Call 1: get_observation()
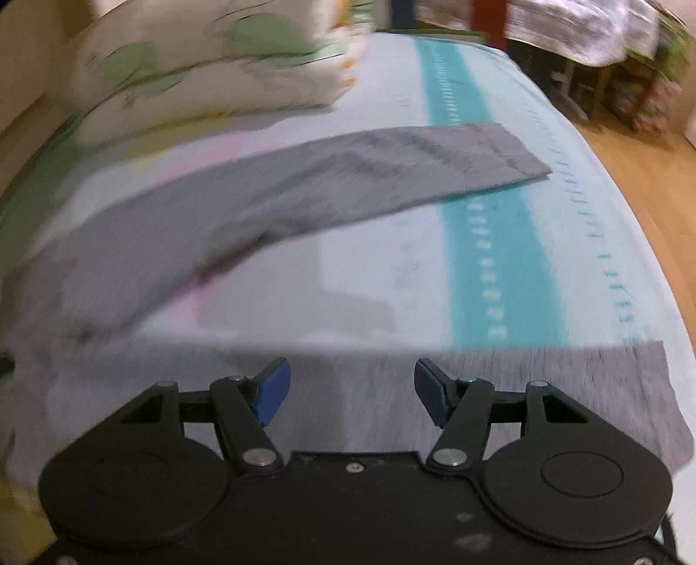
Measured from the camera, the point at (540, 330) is 24 cm away.
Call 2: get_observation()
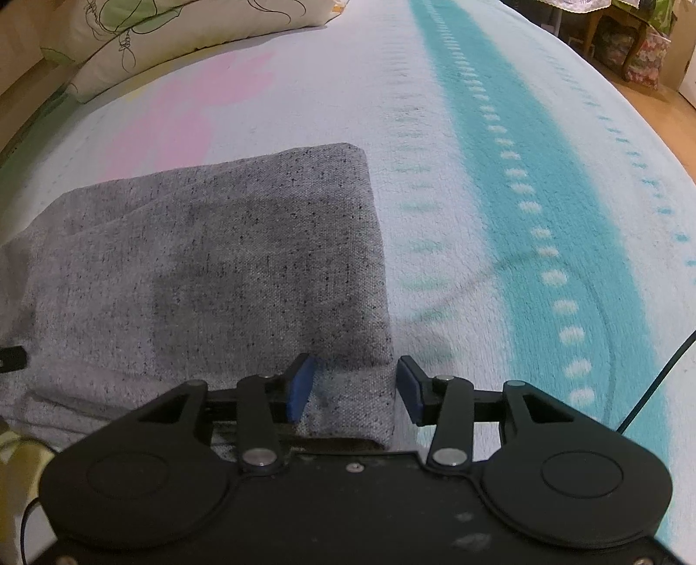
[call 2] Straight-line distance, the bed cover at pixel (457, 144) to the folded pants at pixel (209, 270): 19 cm.
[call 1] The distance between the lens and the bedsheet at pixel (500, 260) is 28 cm.
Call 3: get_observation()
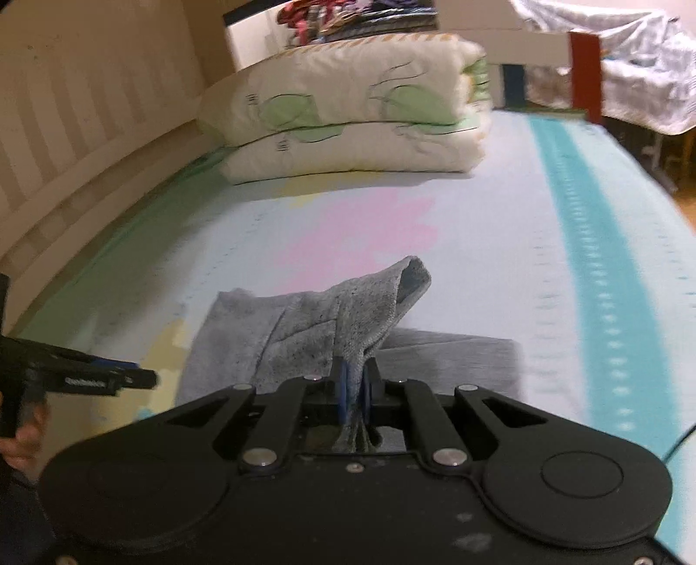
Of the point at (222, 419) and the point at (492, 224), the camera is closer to the point at (222, 419).
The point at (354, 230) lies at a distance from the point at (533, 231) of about 27 cm.
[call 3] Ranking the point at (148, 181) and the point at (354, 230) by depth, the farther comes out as the point at (148, 181).
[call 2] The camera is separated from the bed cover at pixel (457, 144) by 21 cm.
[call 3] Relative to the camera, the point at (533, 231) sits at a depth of 40 cm.
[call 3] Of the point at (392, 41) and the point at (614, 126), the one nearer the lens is the point at (392, 41).
